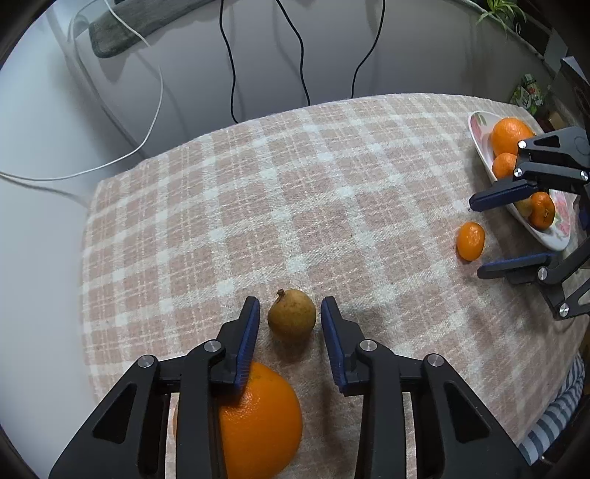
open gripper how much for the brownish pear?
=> About 2.6 centimeters
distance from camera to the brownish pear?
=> About 11.3 centimeters
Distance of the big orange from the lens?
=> About 7.0 centimeters
